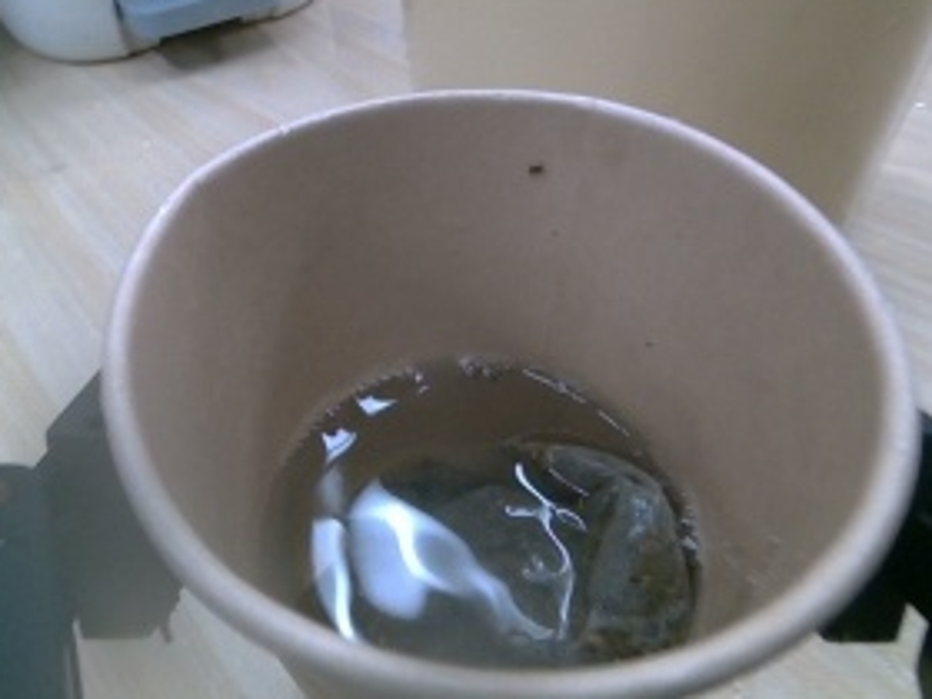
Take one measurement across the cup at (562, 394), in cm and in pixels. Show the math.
Real size: about 7.4 cm
Edge pixels: (104, 394), (907, 394)
Apparent size = 907 - 104 = 803 px
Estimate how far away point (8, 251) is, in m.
0.227
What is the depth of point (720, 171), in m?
0.088
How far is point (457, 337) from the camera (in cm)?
14.3
